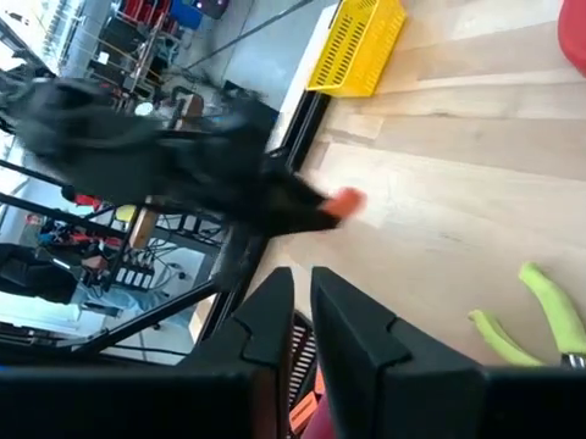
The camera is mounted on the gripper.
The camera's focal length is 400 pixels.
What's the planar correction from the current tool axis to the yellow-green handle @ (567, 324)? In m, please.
Right: 0.182 metres and down: 0.099 metres.
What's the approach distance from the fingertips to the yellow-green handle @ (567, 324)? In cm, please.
11.8 centimetres.
